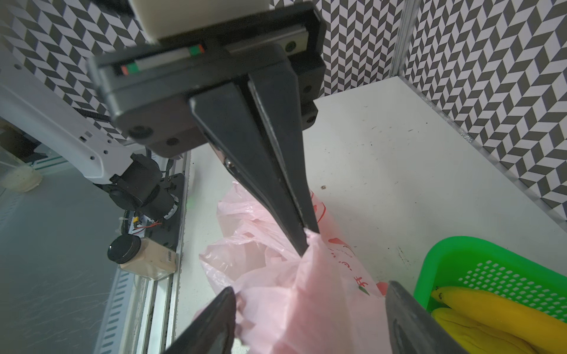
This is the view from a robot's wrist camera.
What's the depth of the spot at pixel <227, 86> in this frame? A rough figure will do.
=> 8 cm.
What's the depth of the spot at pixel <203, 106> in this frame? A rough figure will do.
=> 8 cm.
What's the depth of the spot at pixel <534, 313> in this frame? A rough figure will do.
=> 21 cm.
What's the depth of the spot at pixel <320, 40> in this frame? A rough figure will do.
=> 11 cm.
